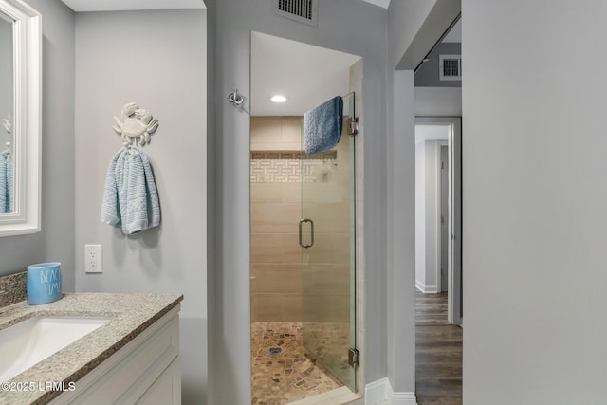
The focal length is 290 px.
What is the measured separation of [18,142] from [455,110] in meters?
3.41

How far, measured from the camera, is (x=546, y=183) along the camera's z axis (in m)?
0.71

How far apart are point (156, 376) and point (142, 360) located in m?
0.11

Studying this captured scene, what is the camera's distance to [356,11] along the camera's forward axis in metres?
1.87

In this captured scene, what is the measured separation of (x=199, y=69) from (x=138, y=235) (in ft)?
2.81

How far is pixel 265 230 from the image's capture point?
310 centimetres

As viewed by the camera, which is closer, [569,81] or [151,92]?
[569,81]

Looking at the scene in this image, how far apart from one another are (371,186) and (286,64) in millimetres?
999

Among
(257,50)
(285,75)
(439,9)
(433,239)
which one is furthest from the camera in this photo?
(433,239)

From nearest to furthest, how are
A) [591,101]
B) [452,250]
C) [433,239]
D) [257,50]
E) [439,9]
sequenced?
[591,101]
[439,9]
[257,50]
[452,250]
[433,239]

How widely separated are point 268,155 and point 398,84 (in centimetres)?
161

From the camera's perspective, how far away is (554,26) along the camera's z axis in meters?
0.68

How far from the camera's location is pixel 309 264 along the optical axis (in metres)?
2.54

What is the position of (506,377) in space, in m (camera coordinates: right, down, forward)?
(0.61, 0.53, 0.86)

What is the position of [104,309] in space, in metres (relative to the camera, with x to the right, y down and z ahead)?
(-0.70, 0.38, 1.01)

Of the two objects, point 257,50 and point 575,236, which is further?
point 257,50

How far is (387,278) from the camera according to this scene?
1931mm

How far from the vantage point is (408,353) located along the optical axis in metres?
1.84

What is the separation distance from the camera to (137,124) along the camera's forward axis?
1.35 m

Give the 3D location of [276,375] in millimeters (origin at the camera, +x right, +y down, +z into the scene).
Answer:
(-206, 1313, 2170)

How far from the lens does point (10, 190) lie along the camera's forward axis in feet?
3.54

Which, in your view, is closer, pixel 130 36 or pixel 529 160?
pixel 529 160

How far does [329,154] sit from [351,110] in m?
0.38
